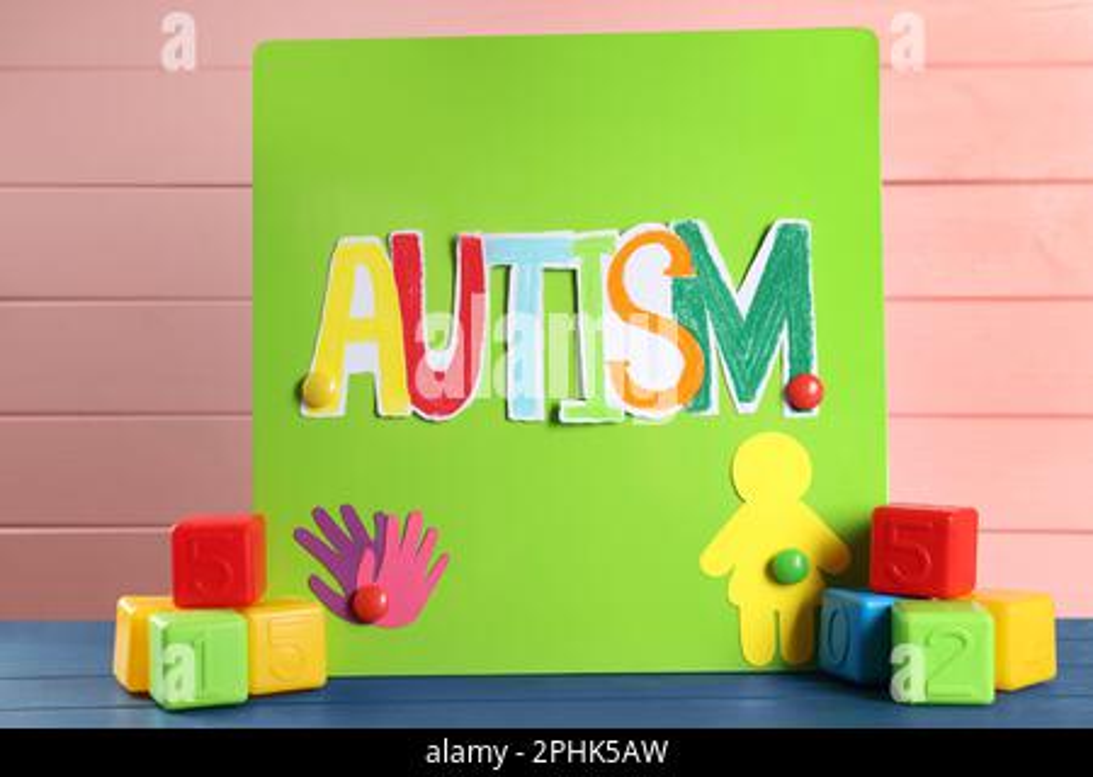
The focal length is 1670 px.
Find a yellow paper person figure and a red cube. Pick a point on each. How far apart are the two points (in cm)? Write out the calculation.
Yellow paper person figure: at (776, 549), depth ≈ 77.6 cm
Red cube: at (924, 549), depth ≈ 74.0 cm
Difference across the image ≈ 6.1 cm
Depth difference = 77.6 − 74.0 = 3.6 cm
Total distance = √(difference across the image² + depth difference²) = √(6.1² + 3.6²) = 7.1 cm
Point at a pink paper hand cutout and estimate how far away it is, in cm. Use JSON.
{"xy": [401, 569], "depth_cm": 77.6}
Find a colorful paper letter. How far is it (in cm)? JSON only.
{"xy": [749, 312], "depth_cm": 78.1}
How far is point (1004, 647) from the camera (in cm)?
74.0
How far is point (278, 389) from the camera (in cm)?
77.4
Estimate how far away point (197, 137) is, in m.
1.012
